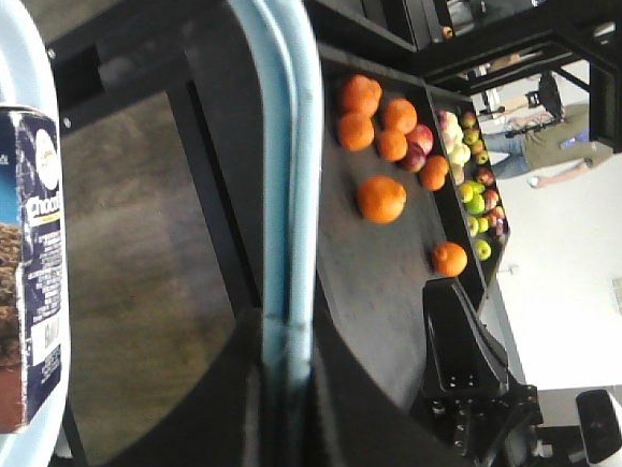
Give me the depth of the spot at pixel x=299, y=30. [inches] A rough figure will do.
3 in

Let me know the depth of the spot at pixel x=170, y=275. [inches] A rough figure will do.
35 in

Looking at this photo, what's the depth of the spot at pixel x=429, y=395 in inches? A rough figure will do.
15 in

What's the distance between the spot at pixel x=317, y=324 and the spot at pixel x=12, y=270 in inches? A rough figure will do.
7 in

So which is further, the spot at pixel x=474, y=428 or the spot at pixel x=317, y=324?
the spot at pixel x=474, y=428

